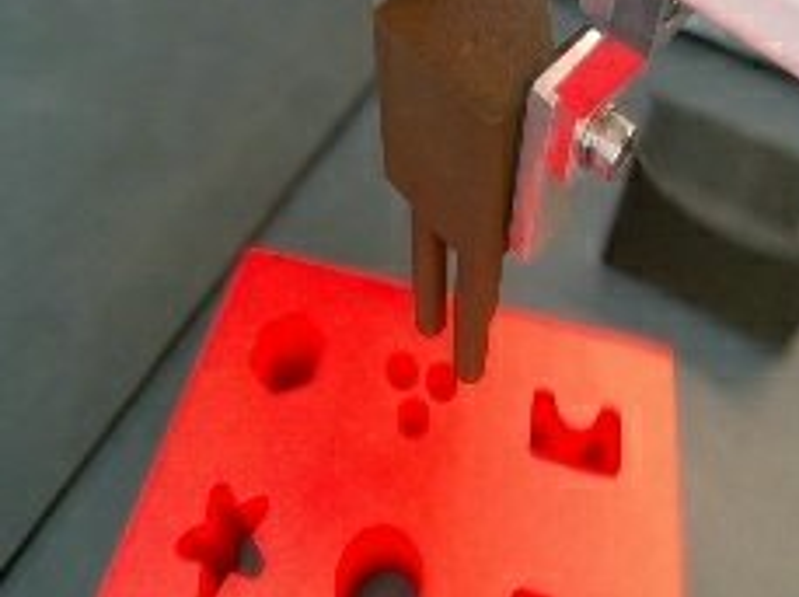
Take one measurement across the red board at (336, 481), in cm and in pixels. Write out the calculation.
True size ≈ 23.4 cm
Edge pixels: (151, 481), (678, 481)
Size in the image = 678 - 151 = 527 px
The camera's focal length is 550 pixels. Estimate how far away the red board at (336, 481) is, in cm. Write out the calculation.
Distance from the camera = focal length * true size / size in the image = 550 * 23.4 / 527 = 24.4 cm
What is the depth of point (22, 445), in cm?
27.2
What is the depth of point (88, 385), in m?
0.294
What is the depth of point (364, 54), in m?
0.438
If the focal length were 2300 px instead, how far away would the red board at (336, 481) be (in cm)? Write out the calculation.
Distance from the camera = focal length * true size / size in the image = 2300 * 23.4 / 527 = 102.1 cm
